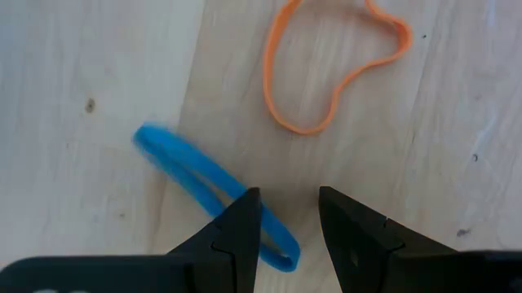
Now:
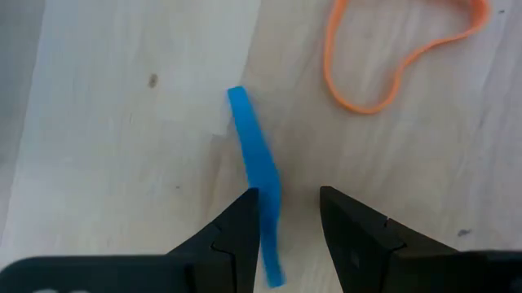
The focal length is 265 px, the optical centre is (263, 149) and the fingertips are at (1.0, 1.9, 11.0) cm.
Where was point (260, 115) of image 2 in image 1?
[203, 140]
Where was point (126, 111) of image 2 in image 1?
[59, 139]
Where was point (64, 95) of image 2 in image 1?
out of view
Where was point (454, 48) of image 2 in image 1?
[385, 69]
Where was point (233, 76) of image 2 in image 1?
[174, 104]
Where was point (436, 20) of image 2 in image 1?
[368, 43]
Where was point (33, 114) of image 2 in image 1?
out of view
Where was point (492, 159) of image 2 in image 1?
[425, 171]
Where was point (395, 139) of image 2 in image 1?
[337, 157]
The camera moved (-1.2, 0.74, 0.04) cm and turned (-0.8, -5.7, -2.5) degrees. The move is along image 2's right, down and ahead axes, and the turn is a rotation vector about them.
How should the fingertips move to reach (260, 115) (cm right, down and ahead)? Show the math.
Match in image 1: (203, 140)
Lens distortion: small
With the camera's turn undone = (203, 140) rotated by (0.8, 5.7, 2.5) degrees = (231, 134)
Disparity in x = 231 − 260 = -29 px
Pixels from centre = 231 − 263 = -32 px
Depth = (focal length × move right − pixels from centre × move ahead) / disparity = (265 × (-1.2) − (-32) × 0.04) / (-29) = (-318 − (-1.28)) / (-29) = -316.72 / (-29) = 10.9 cm
Right of the camera = (x − centre x) × depth / focal length = (260 − 263) × 10.9 / 265 = -0.1 cm
Down from the camera = (y − centre y) × depth / focal length = (115 − 149) × 10.9 / 265 = -1.4 cm
From the fingertips = (right, down, depth) − fingertips = (-0.1, -1.4, 10.9) − (1.0, 1.9, 11.0) = (-1.1, -3.3, -0.1) cm
Between the fingers? no
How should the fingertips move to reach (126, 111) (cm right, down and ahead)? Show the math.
Match in image 1: (59, 139)
Lens distortion: small
With the camera's turn undone = (59, 139) rotated by (0.8, 5.7, 2.5) degrees = (99, 128)
Disparity in x = 99 − 126 = -27 px
Pixels from centre = 99 − 263 = -164 px
Depth = (focal length × move right − pixels from centre × move ahead) / disparity = (265 × (-1.2) − (-164) × 0.04) / (-27) = (-318 − (-6.56)) / (-27) = -311.44 / (-27) = 11.5 cm
Right of the camera = (x − centre x) × depth / focal length = (126 − 263) × 11.5 / 265 = -5.9 cm
Down from the camera = (y − centre y) × depth / focal length = (111 − 149) × 11.5 / 265 = -1.6 cm
From the fingertips = (right, down, depth) − fingertips = (-5.9, -1.6, 11.5) − (1.0, 1.9, 11.0) = (-6.9, -3.5, 0.5) cm
Between the fingers? no
